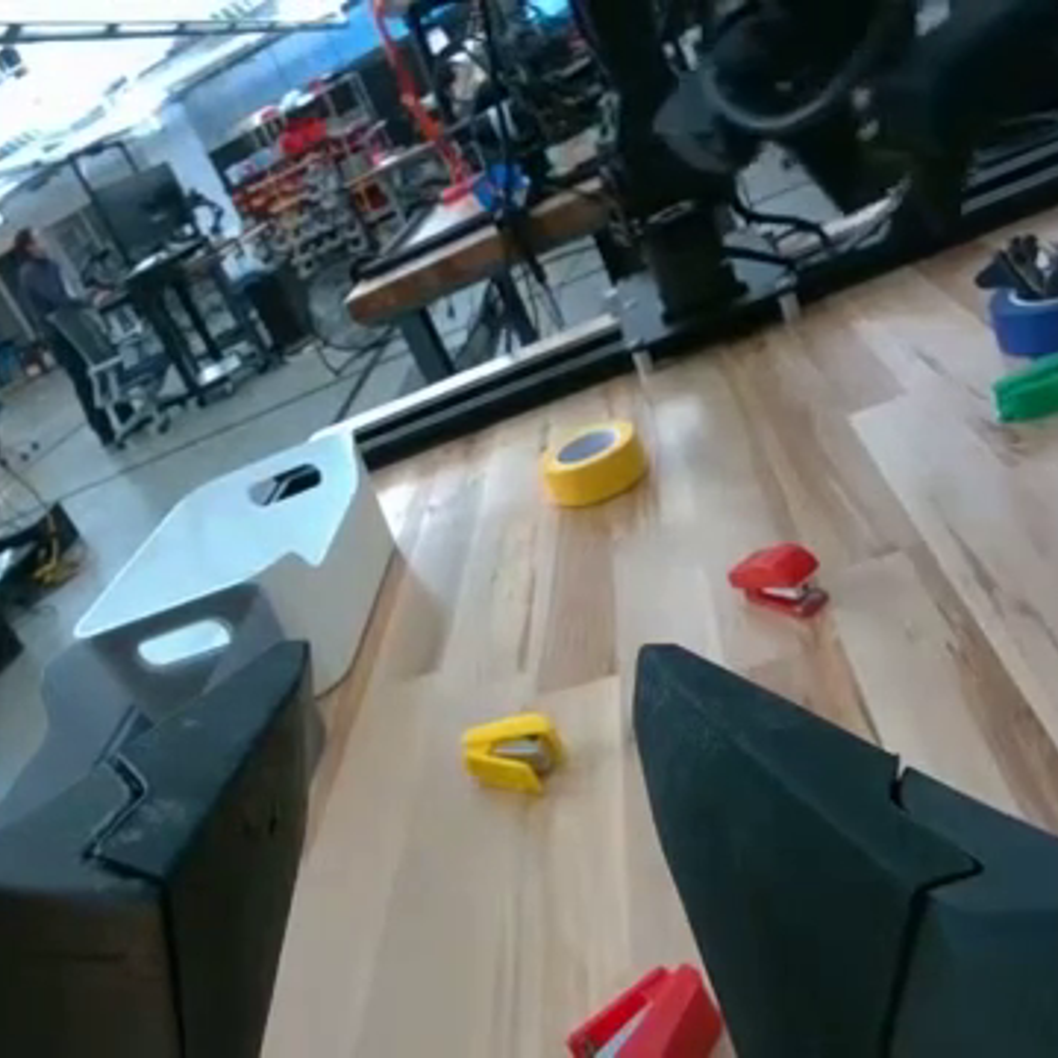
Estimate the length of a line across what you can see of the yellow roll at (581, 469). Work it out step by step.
Real size: about 5.9 cm
Endpoints: (548, 484), (639, 445)
Size in pixels = sqrt((639 - 548)^2 + (484 - 445)^2) = 99 px
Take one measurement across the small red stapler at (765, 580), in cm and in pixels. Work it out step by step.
Real size: about 3.3 cm
Endpoints: (730, 580), (812, 580)
Size in pixels = 812 - 730 = 82 px
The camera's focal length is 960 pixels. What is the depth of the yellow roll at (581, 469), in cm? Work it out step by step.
Distance = focal length * real size / size in pixels = 960 * 5.9 / 99 = 57.2 cm
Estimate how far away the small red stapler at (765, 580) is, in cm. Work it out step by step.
Distance = focal length * real size / size in pixels = 960 * 3.3 / 82 = 38.6 cm
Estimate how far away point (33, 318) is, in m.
4.99
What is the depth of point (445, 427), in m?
0.79
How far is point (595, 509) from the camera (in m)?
0.56
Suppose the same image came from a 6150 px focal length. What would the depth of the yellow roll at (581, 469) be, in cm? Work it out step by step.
Distance = focal length * real size / size in pixels = 6150 * 5.9 / 99 = 366.5 cm
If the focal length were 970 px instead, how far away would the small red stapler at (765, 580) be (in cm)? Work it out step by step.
Distance = focal length * real size / size in pixels = 970 * 3.3 / 82 = 39.0 cm
